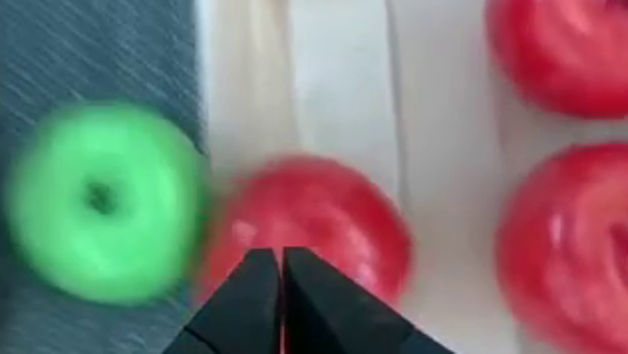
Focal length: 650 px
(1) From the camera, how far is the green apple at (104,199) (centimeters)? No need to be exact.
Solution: 23 centimeters.
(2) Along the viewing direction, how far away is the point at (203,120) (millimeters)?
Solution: 293 millimeters.
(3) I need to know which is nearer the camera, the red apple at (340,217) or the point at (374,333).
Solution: The point at (374,333).
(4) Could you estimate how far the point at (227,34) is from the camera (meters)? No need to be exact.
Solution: 0.30 meters.
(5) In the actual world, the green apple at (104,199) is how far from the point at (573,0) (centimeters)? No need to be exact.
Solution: 18 centimeters.
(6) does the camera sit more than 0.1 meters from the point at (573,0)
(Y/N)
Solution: Y.
